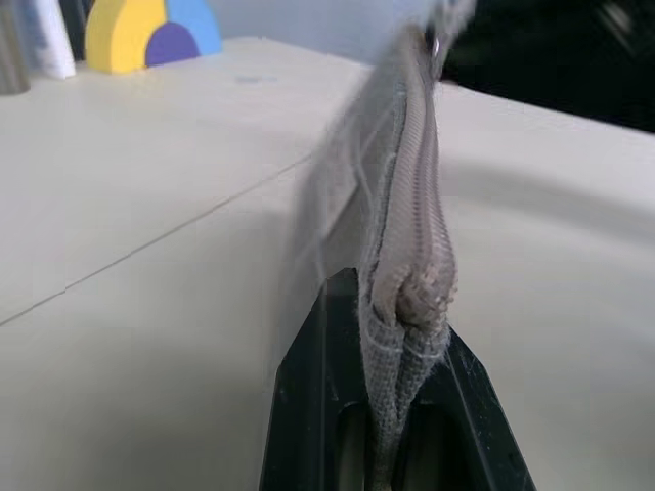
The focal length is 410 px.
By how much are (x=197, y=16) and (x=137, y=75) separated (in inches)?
6.01

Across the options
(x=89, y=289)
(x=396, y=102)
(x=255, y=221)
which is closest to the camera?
(x=396, y=102)

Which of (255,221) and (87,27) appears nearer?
(255,221)

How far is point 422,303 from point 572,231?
0.287m

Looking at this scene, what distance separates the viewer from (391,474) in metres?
0.063

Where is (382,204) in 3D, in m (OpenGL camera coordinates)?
(0.010, 0.008, -0.075)

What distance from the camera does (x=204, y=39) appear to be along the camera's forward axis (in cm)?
63.2

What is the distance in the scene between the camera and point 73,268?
22.6 centimetres

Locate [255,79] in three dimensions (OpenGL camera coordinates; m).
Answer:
(-0.100, 0.234, -0.563)

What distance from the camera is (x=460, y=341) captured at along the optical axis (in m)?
0.067

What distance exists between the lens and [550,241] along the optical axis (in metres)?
0.281

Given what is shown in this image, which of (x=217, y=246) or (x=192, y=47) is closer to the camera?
(x=217, y=246)

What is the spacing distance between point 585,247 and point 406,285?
0.903 ft

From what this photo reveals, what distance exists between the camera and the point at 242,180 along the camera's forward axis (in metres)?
0.319

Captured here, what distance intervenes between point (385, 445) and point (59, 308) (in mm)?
200

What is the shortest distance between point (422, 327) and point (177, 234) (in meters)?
0.226

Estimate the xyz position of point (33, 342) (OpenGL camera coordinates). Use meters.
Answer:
(-0.135, -0.044, -0.184)

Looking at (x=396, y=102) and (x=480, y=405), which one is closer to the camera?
(x=480, y=405)

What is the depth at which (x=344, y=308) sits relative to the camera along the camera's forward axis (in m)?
0.069

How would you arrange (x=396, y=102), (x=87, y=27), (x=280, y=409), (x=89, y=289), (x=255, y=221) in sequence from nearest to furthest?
(x=280, y=409) < (x=396, y=102) < (x=89, y=289) < (x=255, y=221) < (x=87, y=27)

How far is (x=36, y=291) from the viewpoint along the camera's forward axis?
8.26 inches

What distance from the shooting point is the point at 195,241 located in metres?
0.253

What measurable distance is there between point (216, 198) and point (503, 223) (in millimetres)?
209
